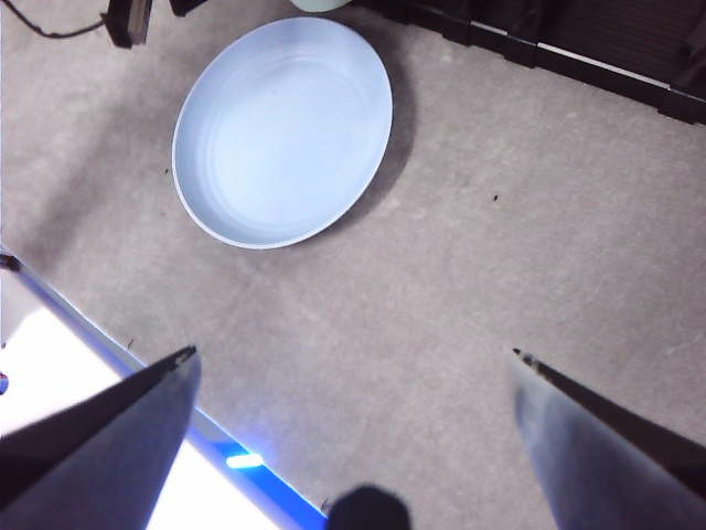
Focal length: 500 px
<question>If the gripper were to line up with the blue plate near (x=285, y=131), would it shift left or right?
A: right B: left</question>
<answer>B: left</answer>
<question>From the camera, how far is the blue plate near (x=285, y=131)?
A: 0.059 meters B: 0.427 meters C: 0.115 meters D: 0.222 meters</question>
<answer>B: 0.427 meters</answer>
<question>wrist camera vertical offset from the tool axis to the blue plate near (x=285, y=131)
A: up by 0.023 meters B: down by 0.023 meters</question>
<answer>A: up by 0.023 meters</answer>
